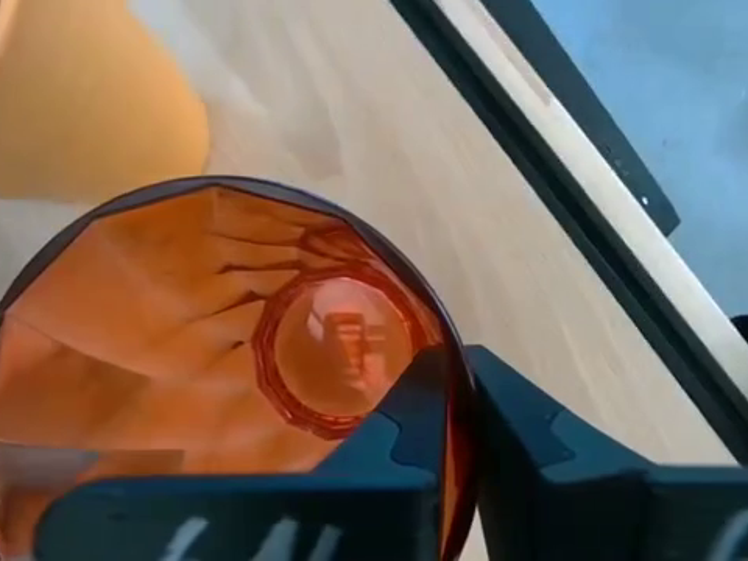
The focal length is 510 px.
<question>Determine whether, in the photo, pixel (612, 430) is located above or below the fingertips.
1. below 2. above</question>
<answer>1</answer>
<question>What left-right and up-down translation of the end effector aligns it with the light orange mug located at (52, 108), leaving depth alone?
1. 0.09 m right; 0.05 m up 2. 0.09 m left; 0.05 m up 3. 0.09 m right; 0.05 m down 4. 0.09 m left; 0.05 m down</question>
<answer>2</answer>
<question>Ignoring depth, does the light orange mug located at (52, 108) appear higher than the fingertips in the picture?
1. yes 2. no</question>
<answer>1</answer>
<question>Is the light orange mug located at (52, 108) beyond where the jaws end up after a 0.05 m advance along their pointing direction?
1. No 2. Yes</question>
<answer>1</answer>
